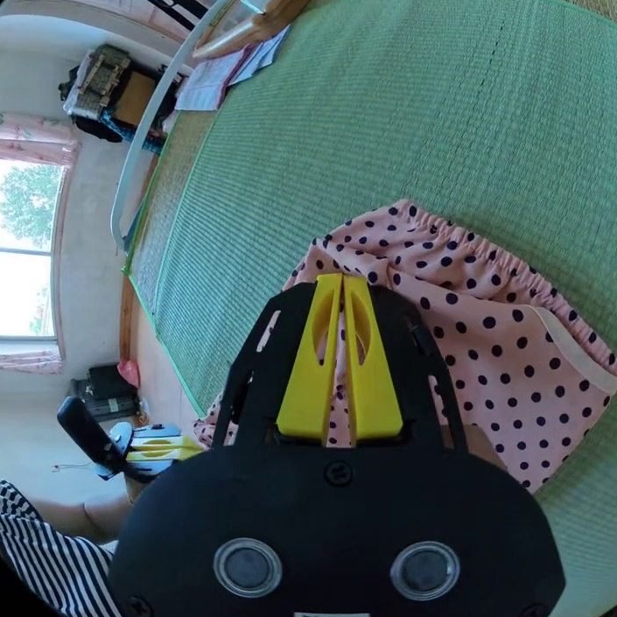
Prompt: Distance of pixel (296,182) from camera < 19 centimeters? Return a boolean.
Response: false

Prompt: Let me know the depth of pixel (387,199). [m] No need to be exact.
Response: 0.26

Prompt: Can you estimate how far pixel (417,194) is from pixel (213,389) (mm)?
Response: 475

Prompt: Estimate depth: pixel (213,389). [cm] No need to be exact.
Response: 46

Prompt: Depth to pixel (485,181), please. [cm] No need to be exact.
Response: 19

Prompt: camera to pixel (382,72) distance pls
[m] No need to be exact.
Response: 0.24

